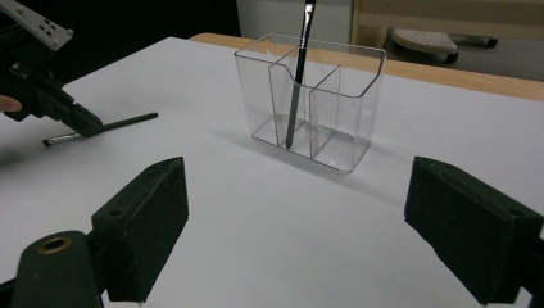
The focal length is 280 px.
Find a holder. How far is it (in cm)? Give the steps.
Pixel: (340, 85)
Opposite edges: (243, 92), (375, 112)
Size in the image = √((375 - 243)² + (112 - 92)²) = 134 px
Real size ≈ 13.0 cm
Depth = focal length × real size / size in the image = 280 × 13.0 / 134 = 27.2 cm
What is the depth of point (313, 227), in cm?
23.0
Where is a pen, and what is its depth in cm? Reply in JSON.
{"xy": [295, 105], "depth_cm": 25.3}
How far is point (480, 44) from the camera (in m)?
1.72
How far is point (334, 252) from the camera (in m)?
0.21
